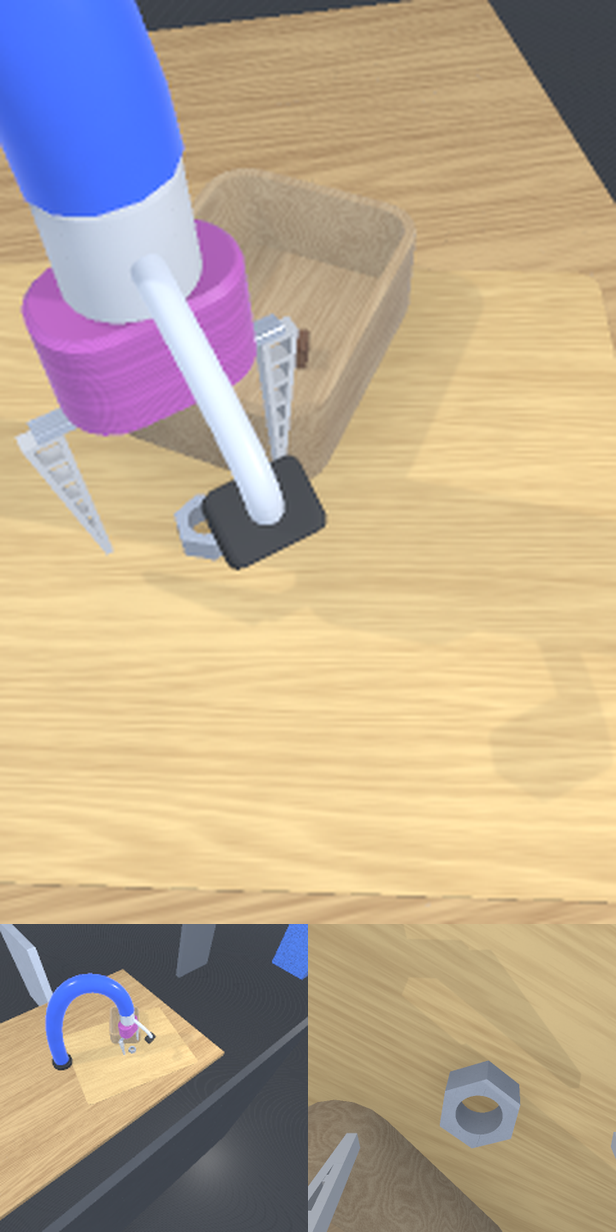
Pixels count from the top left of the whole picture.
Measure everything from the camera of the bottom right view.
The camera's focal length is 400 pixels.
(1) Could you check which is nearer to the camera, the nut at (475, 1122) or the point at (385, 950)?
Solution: Of the nut at (475, 1122) and the point at (385, 950), nearest the camera position is the point at (385, 950).
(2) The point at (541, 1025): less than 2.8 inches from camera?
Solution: Nope
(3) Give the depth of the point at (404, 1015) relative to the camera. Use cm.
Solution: The point at (404, 1015) sits 16.8 centimetres from the camera.
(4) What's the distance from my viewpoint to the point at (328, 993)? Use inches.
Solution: From where the picture was taken, the point at (328, 993) is about 6.6 inches away.
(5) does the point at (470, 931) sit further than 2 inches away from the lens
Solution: Yep
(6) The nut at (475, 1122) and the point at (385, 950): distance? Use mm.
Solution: The distance from the nut at (475, 1122) to the point at (385, 950) is 83 millimetres.
